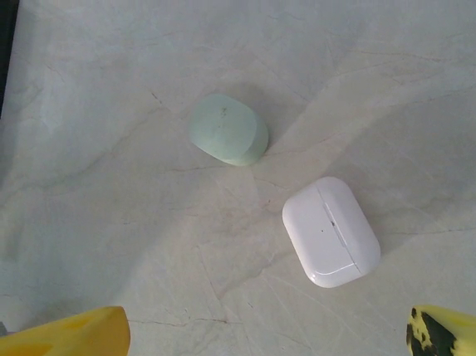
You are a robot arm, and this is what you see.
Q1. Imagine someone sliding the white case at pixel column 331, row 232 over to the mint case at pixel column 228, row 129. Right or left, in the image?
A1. left

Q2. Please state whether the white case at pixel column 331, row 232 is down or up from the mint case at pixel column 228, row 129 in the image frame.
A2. down

